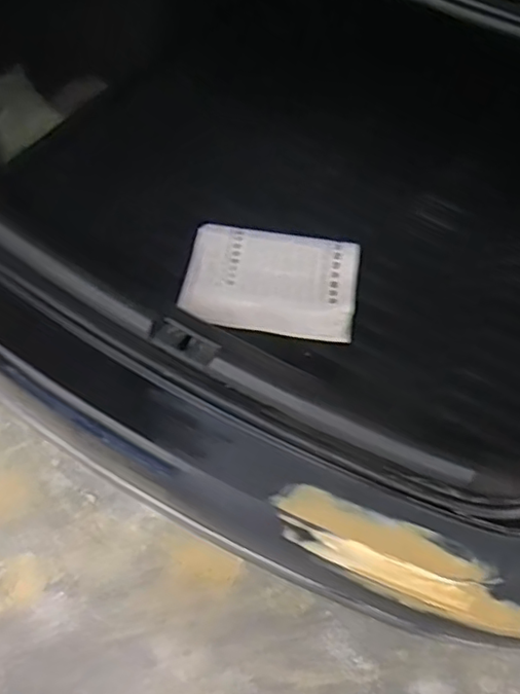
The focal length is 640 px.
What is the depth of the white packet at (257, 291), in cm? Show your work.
Edge pixels: (185, 274), (355, 297)
True size ~ 30.1 cm
Size in the image = sqrt((355 - 185)**2 + (297 - 274)**2) = 172 px
Distance from the camera = focal length * true size / size in the image = 640 * 30.1 / 172 = 112.0 cm
